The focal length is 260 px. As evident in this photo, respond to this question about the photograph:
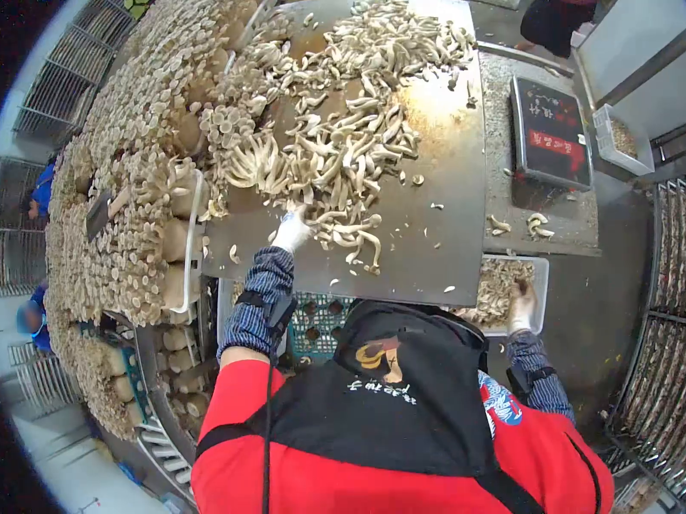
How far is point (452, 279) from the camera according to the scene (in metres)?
0.62

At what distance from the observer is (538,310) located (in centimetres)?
106.9

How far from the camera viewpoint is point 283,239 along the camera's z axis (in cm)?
54.5

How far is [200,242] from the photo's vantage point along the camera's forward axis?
29.57 inches

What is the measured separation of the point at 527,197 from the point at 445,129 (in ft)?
1.27

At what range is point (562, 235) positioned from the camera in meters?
0.68

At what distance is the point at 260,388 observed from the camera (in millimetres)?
277

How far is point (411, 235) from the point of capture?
0.65m

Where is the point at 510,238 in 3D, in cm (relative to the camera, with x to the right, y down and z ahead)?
(55.5, -6.3, 74.5)

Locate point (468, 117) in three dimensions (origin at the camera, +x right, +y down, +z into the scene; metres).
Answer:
(0.344, -0.402, 0.608)

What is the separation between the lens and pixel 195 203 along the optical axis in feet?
2.25

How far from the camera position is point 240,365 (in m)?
0.33

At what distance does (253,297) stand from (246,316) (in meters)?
0.04

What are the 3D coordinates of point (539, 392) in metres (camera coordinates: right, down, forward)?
(0.354, 0.258, 0.336)

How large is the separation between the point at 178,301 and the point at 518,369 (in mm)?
968
